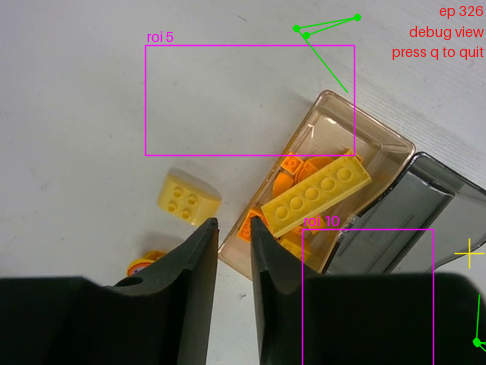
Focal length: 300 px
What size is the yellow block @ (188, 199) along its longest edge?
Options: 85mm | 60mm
60mm
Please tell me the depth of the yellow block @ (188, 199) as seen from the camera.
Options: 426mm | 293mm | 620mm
293mm
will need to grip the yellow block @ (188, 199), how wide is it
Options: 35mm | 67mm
35mm
